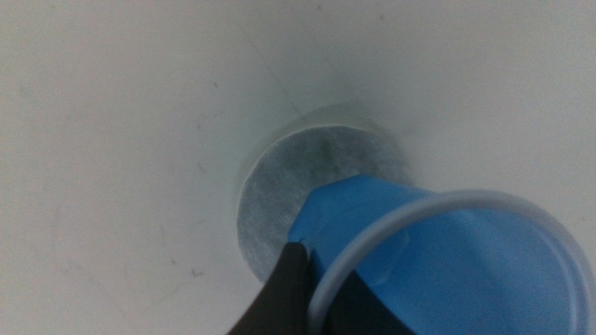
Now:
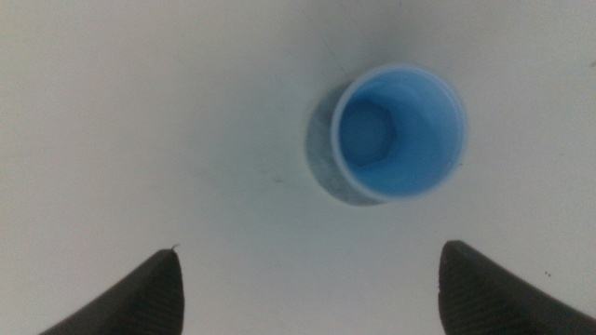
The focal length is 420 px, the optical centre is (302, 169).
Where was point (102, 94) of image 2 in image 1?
out of view
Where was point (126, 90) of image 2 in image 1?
out of view
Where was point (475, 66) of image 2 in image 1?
[479, 101]
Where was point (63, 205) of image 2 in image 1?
out of view
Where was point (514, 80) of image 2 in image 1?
[530, 122]
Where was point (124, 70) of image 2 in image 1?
out of view
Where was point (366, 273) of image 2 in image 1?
out of view
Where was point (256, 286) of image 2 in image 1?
out of view
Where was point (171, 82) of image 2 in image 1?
out of view
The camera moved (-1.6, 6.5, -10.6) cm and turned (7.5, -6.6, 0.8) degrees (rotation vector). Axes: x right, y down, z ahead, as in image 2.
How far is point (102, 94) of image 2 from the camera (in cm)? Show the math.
In image 1: out of view, so can't triangulate
Depth by eye ≈ 27.8 cm
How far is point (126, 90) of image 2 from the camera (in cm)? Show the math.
In image 1: out of view, so can't triangulate
Depth by eye ≈ 27.9 cm
